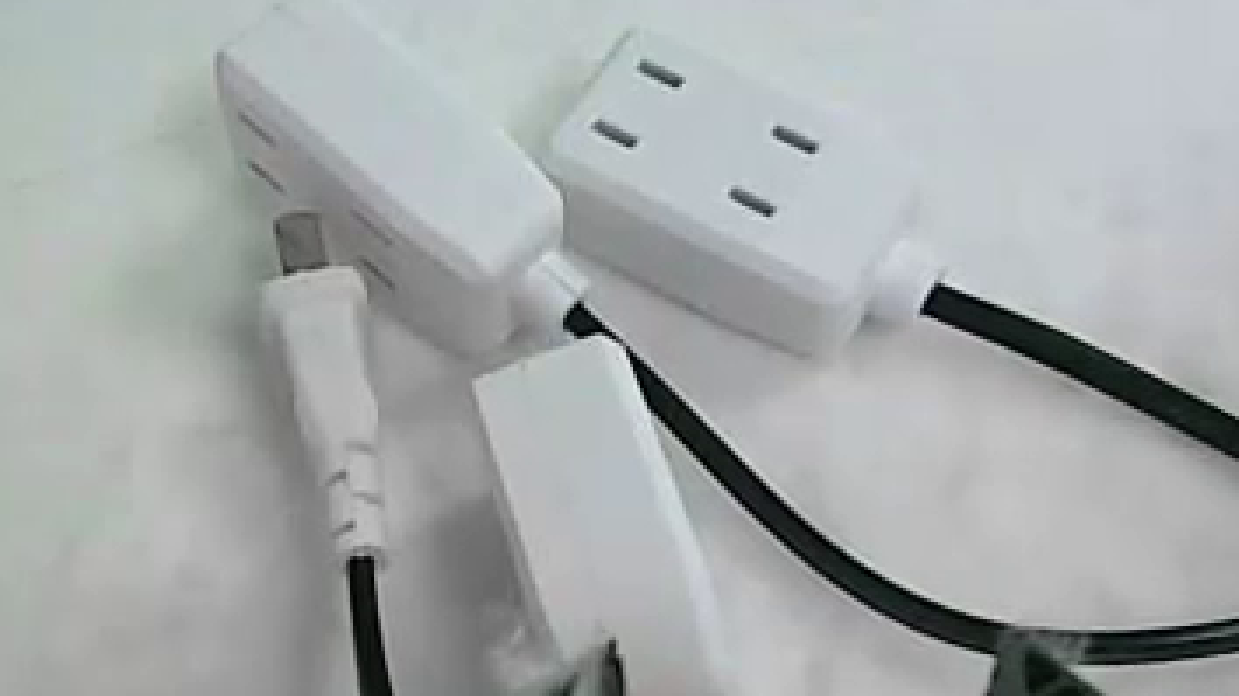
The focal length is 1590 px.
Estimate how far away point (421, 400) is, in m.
0.198
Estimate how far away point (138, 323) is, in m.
0.206
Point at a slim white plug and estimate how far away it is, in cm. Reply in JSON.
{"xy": [439, 208], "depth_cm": 18.5}
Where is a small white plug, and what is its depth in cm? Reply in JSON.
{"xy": [757, 208], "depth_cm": 19.1}
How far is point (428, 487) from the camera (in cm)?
19.4
